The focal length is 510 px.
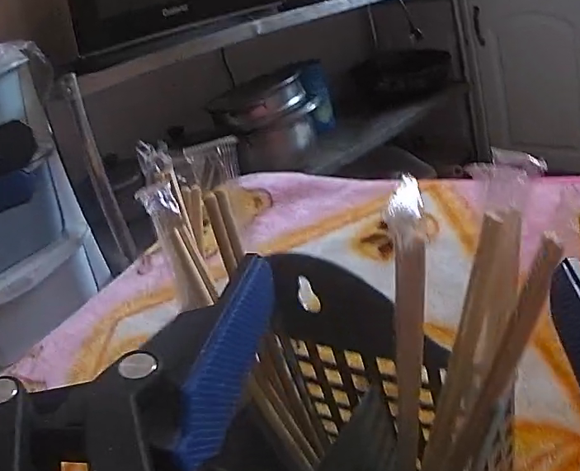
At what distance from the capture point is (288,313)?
22.7cm

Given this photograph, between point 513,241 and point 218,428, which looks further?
point 513,241

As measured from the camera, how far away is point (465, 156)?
61.11 inches

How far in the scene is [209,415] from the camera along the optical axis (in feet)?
0.29

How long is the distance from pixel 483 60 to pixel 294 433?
1.49 metres

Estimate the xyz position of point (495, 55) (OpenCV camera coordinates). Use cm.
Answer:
(62.3, -54.7, 139.1)

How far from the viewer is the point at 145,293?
55.4cm

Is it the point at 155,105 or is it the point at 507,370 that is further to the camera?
the point at 155,105

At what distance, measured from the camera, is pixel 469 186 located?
0.56m

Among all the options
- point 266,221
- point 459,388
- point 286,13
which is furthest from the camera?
point 286,13

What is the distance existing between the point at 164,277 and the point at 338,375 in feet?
1.24

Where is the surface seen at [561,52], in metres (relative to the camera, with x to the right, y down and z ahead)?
(0.762, -0.510, 1.218)

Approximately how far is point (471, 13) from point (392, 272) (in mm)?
1246

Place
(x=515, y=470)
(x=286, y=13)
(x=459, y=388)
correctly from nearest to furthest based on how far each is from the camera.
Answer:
1. (x=459, y=388)
2. (x=515, y=470)
3. (x=286, y=13)

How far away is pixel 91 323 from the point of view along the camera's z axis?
20.64 inches

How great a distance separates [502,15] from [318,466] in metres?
1.47

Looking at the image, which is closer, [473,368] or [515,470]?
[473,368]

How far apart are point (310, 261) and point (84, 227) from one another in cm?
78.4

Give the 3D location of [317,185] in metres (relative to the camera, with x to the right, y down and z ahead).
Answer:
(0.036, -0.067, 0.671)

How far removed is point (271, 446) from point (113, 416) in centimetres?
16.9

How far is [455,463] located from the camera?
0.18 meters

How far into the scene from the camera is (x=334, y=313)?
210 millimetres

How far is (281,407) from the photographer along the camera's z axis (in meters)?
0.23
